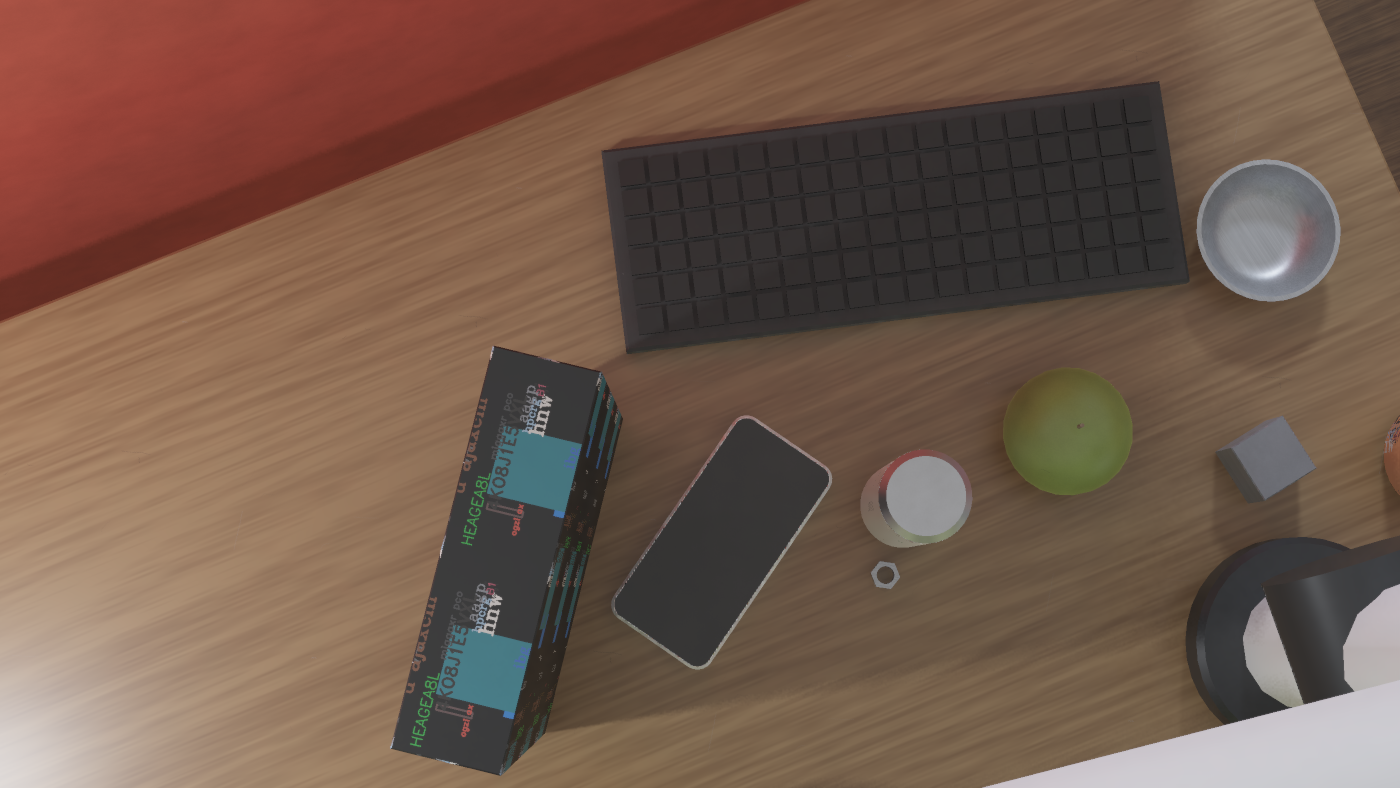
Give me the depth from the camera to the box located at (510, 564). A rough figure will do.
1.0 m.
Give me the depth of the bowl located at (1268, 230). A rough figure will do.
1.3 m.
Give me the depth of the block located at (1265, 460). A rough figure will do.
1.2 m.
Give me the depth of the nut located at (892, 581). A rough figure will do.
1.2 m.
